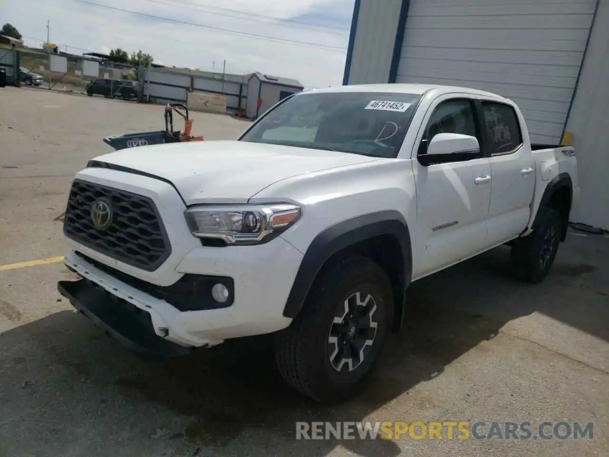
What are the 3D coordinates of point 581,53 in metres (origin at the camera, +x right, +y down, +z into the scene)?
(4.77, -3.02, 8.65)

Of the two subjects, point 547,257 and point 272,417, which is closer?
point 272,417

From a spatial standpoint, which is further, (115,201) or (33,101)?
(33,101)

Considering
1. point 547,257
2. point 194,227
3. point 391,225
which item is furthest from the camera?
point 547,257

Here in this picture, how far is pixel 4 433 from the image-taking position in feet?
8.20

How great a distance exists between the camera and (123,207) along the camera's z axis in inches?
107

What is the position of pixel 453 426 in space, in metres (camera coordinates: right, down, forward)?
(0.87, 1.16, 2.93)

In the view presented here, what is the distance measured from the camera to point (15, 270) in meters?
4.40

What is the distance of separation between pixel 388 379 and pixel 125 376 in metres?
1.69

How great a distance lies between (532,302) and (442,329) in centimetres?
139

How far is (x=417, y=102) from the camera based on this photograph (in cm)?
364

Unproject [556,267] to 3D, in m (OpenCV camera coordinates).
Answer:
(3.20, 0.49, 6.38)

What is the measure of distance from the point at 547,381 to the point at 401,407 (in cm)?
123

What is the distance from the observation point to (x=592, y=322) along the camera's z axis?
4695 mm

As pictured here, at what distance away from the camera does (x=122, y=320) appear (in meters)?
2.71

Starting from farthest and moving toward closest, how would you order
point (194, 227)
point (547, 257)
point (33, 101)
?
point (33, 101), point (547, 257), point (194, 227)

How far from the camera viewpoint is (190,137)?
7527mm

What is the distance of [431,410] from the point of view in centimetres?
307

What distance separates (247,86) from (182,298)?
3238 cm

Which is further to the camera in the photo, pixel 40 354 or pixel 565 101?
pixel 565 101

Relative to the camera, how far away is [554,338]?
426 cm

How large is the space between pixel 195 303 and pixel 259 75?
31480mm

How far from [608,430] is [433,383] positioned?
1051 mm
